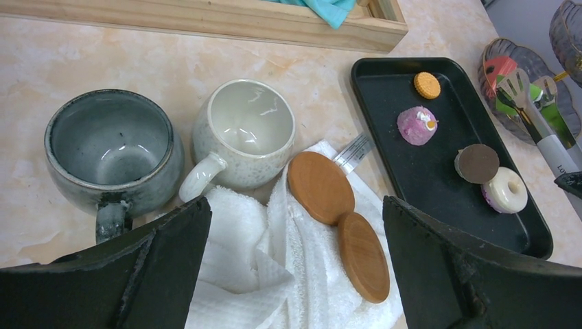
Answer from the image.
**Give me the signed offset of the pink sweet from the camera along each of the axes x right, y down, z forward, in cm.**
(16.9, -6.1, 40.9)

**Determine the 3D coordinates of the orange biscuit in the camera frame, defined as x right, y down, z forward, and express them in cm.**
(21.1, -12.8, 47.5)

